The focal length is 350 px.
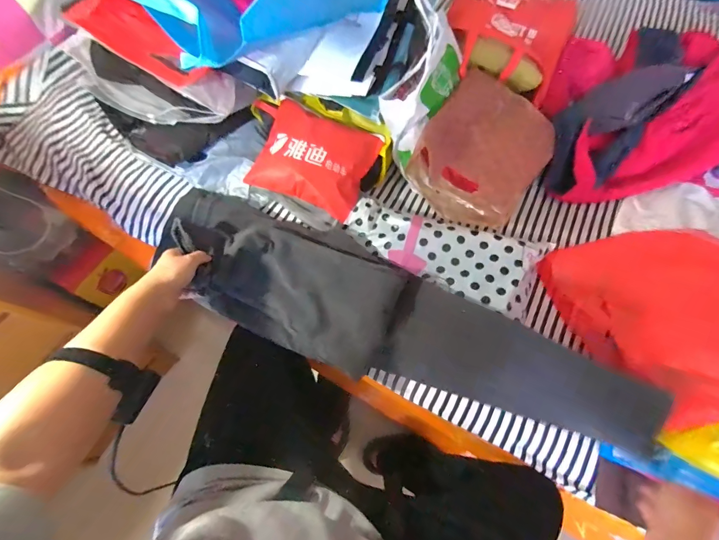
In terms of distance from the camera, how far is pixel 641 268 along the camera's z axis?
701 mm

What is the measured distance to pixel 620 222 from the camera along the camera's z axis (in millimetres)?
793

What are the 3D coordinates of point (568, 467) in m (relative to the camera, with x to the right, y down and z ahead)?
(0.358, 0.339, 0.598)

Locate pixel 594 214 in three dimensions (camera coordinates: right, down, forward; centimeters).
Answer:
(54.1, -12.8, 80.2)

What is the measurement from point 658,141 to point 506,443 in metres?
0.783

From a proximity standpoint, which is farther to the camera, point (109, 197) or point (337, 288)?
point (109, 197)

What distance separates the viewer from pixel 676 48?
880 millimetres

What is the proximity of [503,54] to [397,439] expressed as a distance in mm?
843

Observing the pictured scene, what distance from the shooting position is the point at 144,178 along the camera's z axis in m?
0.748

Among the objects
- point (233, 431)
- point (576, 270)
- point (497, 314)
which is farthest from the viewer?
point (576, 270)

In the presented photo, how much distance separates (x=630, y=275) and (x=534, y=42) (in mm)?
634

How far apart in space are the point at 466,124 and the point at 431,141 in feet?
0.306

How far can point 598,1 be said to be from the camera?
1.364 m

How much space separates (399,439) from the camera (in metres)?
0.612

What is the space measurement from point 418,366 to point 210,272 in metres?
0.415

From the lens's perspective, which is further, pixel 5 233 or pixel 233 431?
pixel 5 233

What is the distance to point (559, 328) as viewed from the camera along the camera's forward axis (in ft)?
2.264

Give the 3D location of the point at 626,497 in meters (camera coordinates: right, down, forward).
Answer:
(0.436, 0.371, 0.569)

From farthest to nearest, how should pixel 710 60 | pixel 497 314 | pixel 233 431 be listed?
1. pixel 710 60
2. pixel 497 314
3. pixel 233 431

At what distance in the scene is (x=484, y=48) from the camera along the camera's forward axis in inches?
31.37

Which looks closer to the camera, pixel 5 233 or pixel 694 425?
pixel 694 425

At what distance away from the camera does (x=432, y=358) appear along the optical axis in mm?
647

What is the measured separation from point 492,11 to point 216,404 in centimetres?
103.8
